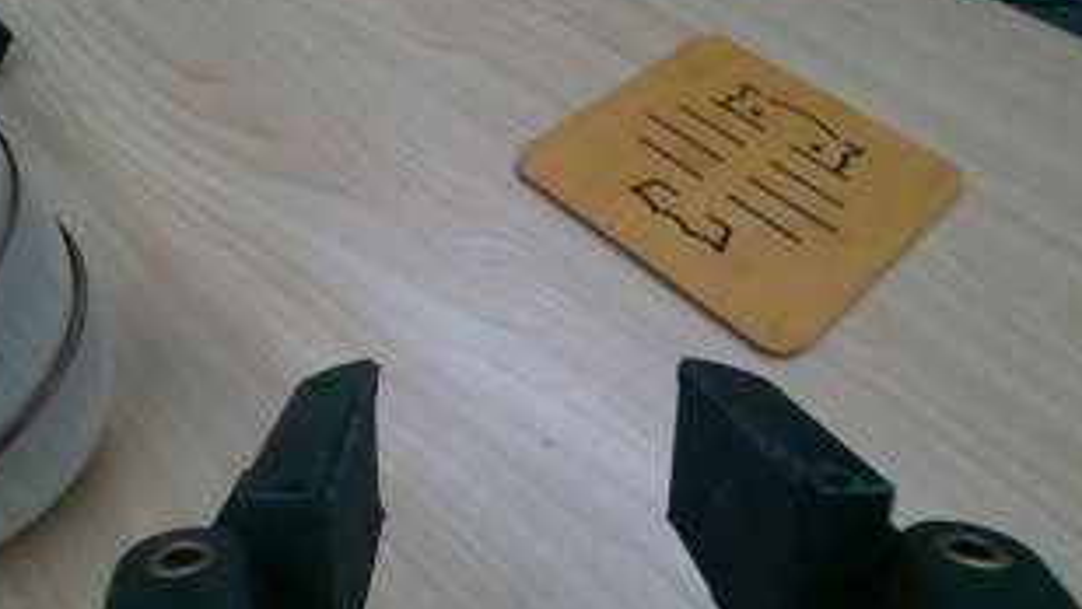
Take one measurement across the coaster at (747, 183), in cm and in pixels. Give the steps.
Real size ≈ 13.8 cm
Edge pixels: (622, 86), (877, 271)
Size in pixels = √((877 − 622)² + (271 − 86)²) = 315 px
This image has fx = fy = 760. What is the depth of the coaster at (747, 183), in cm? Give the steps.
Depth = focal length × real size ÷ size in pixels = 760 × 13.8 ÷ 315 = 33.3 cm
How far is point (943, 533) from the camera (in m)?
0.069
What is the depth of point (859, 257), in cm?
29.1
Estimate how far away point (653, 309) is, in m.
0.281
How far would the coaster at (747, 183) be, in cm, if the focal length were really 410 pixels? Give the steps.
Depth = focal length × real size ÷ size in pixels = 410 × 13.8 ÷ 315 = 18.0 cm
